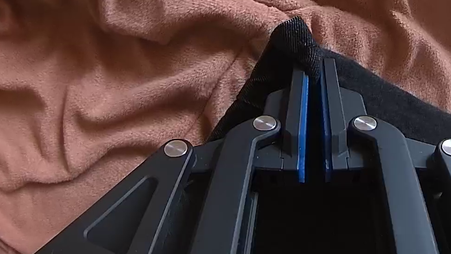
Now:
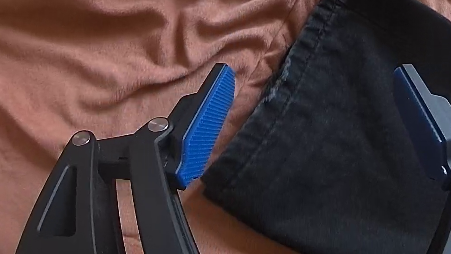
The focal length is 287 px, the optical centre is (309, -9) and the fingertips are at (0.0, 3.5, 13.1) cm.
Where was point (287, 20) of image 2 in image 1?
[202, 116]
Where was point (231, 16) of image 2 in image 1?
[115, 109]
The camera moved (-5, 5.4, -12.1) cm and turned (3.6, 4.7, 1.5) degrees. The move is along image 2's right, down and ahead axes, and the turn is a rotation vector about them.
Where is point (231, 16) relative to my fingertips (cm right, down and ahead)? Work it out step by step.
In image 1: (115, 109)
Lens distortion: too large to triangulate
Estimated depth: about 22.8 cm
Right of the camera: about -6.4 cm
Down from the camera: about 2.0 cm
From the fingertips = (right, down, depth) - fingertips = (-6.4, 2.0, 22.8) - (0.0, 3.5, 13.1) = (-6.4, -1.5, 9.7) cm
Would the fingertips close on that exact spot? no
